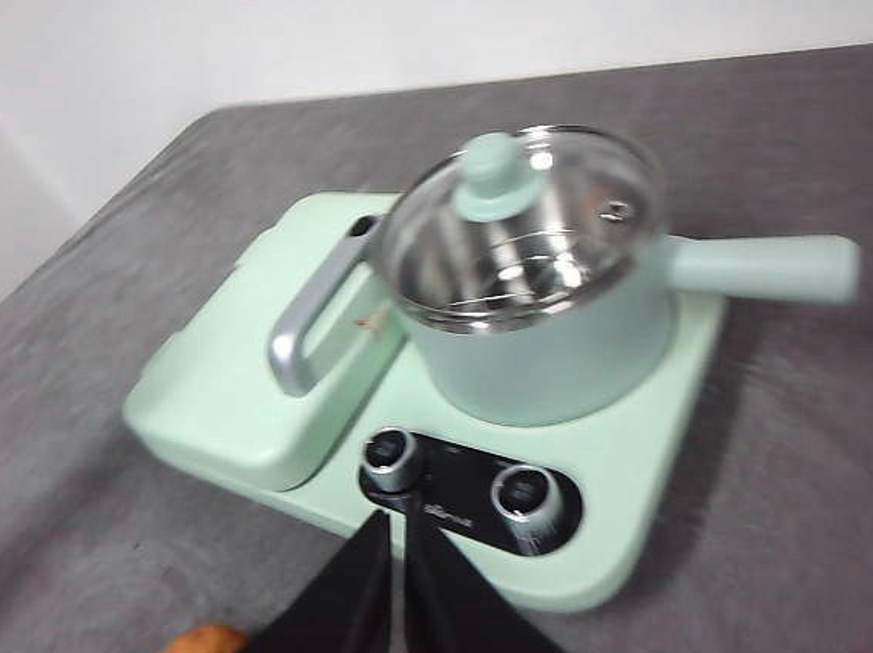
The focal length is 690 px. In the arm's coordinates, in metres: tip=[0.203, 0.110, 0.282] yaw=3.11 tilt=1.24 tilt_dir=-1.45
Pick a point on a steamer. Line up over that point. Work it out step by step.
Steamer: pixel (543, 345)
Where the gripper would land: below the image
Error right in the image: about 0.023 m
Error up in the image: about 0.187 m
Image right, in the arm's axes = (cos(yaw), sin(yaw)) = (cos(3.11), sin(3.11)) = (-1.000, 0.032)
Image up, in the arm's axes = (-sin(yaw), cos(yaw)) = (-0.032, -1.000)
Move = error right * image right + error up * image up = 0.023 * (-1.000, 0.032) + 0.187 * (-0.032, -1.000) = (-0.029, -0.186) m
Target = tip + move = (0.203, 0.110) + (-0.029, -0.186) = (0.174, -0.076) m
Distance to move = sqrt((-0.029)^2 + (-0.186)^2) = 0.188 m
Lined up to begin with (within 0.02 m)? 0.188 >= 0.02, so no
